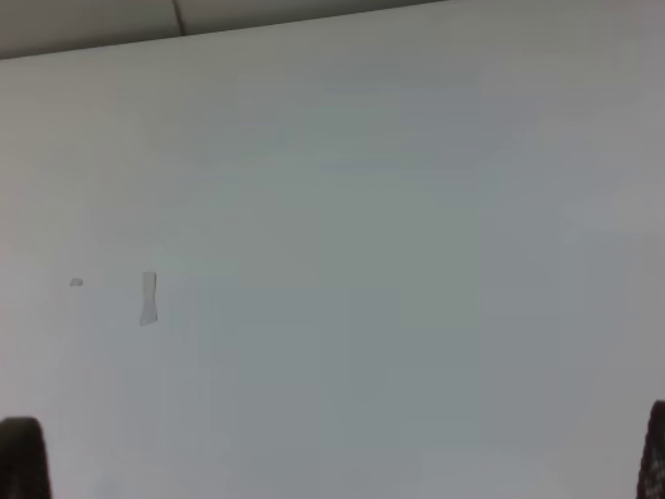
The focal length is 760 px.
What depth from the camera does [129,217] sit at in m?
0.511

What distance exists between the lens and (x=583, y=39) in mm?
597

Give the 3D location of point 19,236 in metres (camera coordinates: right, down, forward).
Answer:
(-0.210, -0.009, 0.508)

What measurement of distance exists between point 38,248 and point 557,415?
1.109ft

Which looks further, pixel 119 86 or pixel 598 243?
pixel 119 86

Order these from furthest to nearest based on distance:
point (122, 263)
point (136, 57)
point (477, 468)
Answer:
point (136, 57) → point (122, 263) → point (477, 468)

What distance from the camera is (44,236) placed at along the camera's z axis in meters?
0.506

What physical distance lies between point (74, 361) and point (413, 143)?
0.268 meters

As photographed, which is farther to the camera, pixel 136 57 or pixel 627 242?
pixel 136 57

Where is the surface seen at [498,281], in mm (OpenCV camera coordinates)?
(97, 19, 449)

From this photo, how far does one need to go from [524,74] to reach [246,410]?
1.093ft

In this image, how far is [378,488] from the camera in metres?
0.371

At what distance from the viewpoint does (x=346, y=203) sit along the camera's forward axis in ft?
1.649

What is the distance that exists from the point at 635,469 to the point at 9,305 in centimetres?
36.7

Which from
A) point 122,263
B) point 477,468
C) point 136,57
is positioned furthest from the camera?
point 136,57

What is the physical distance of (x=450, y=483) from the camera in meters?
0.370

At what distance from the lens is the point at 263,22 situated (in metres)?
0.647

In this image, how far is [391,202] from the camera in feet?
1.641

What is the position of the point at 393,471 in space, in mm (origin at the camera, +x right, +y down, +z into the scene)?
(30, 111, 376)

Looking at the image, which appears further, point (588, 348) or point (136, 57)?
point (136, 57)

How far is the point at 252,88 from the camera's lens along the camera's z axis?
1.942 feet

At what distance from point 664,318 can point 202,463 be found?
262mm

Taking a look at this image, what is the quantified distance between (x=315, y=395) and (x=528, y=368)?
115mm
